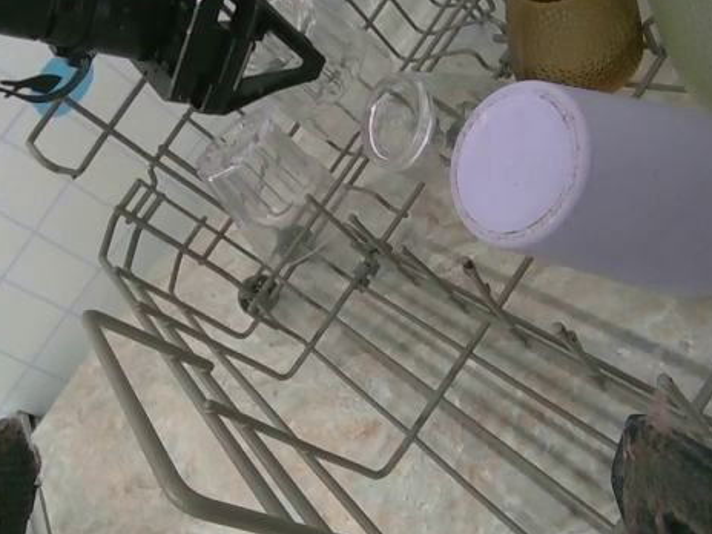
- Find the distance between pixel [499, 120] and the lilac cup at [626, 192].
- 0.050 metres.
- camera to the lilac cup at [626, 192] distance pls
- 0.208 metres.
- From the camera, how far is pixel [499, 120]?
- 0.220 metres.
- Please report how much more distance separates the camera from pixel [342, 441] than from pixel [577, 405].
- 0.080 metres.
